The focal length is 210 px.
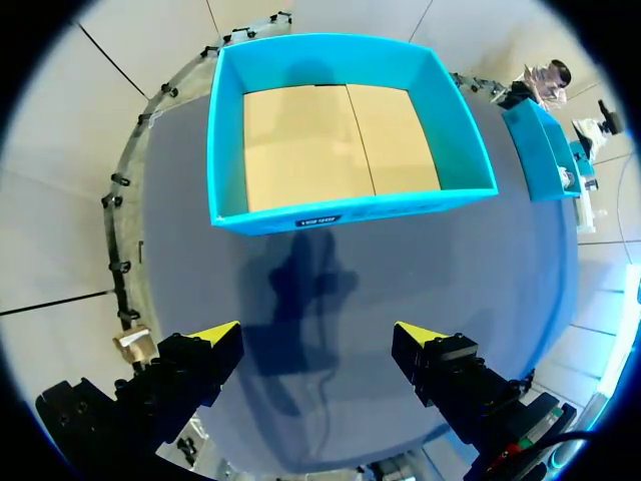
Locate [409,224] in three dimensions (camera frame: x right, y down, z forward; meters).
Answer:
(0.160, -0.035, 0.351)

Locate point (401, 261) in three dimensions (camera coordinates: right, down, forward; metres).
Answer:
(0.142, 0.028, 0.348)

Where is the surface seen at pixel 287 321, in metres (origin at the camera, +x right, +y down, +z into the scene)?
(-0.051, 0.126, 0.331)

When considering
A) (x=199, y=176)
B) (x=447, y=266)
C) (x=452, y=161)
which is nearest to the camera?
(x=452, y=161)

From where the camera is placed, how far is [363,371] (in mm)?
337

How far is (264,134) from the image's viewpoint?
0.332 meters

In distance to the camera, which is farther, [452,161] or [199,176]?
[199,176]

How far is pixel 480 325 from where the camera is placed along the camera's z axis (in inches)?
14.15

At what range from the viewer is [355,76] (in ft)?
1.055

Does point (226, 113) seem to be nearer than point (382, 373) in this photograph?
Yes

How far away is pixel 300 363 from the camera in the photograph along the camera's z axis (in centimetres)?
33.0

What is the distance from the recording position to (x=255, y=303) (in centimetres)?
32.9

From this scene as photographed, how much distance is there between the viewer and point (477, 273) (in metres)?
0.361

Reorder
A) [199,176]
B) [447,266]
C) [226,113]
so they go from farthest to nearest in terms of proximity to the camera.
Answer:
[447,266] > [199,176] > [226,113]

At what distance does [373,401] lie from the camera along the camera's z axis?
33.6 cm

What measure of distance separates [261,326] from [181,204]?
260 mm

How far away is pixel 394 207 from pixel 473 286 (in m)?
0.293

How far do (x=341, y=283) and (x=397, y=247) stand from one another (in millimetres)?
115

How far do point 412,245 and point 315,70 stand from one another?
373mm

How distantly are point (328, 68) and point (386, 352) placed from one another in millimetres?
542

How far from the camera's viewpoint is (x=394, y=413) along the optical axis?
33.8cm

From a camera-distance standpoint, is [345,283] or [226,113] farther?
[345,283]

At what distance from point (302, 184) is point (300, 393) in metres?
0.377
